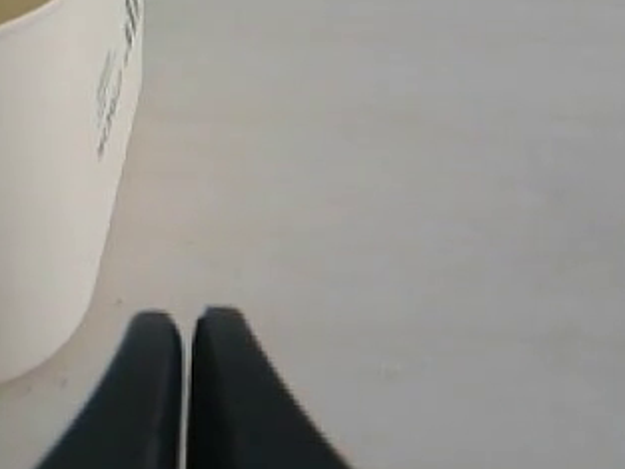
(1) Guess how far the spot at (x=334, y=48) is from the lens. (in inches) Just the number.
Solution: 20.2
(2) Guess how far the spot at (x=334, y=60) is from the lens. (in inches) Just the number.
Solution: 19.8
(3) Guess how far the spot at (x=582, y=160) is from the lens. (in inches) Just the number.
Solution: 17.7
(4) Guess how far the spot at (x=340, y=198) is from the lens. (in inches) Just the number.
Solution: 16.5
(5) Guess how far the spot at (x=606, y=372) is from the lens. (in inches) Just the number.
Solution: 14.2
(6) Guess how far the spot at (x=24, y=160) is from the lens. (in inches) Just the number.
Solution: 10.8
